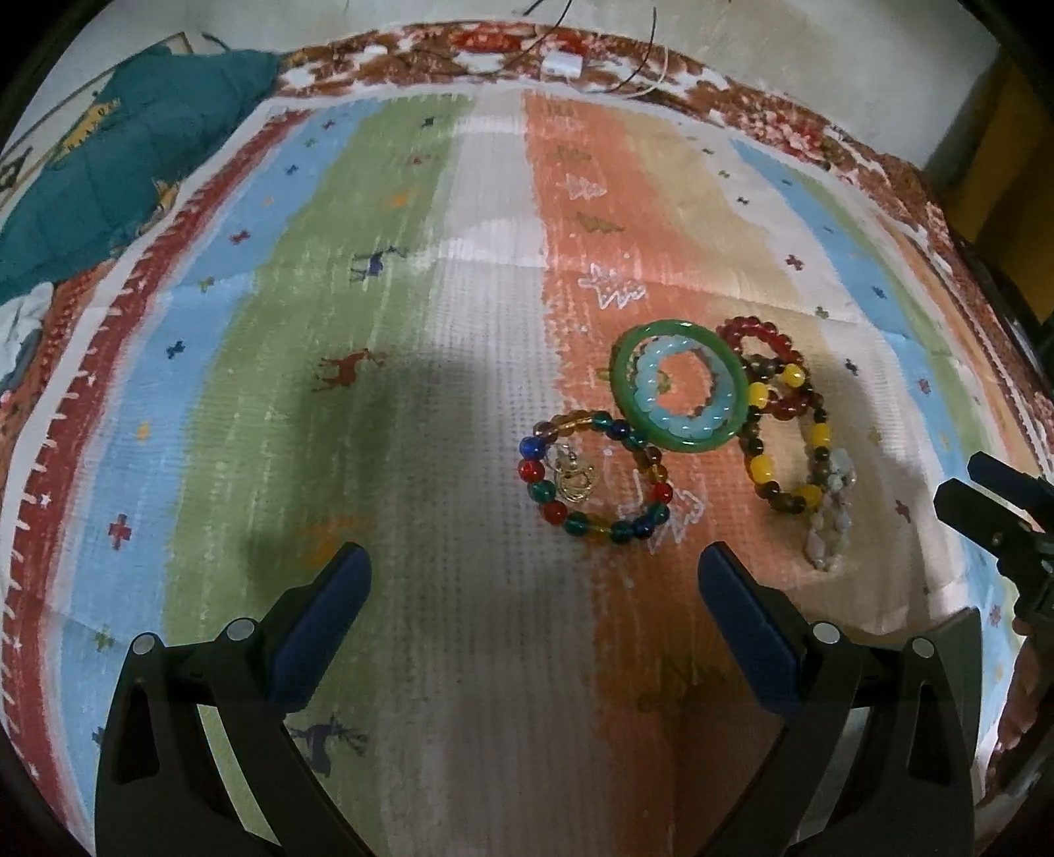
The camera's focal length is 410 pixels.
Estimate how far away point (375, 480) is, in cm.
15.5
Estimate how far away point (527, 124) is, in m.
0.34
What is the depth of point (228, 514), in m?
0.14
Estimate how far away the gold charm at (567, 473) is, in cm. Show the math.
Physical size ≈ 2.0 cm
Edge pixels: (554, 463), (591, 492)
Size in the image = √((591 - 554)² + (492 - 463)²) = 47 px
Distance from the camera = focal length · physical size / size in the image = 410 · 2.0 / 47 = 17.4 cm
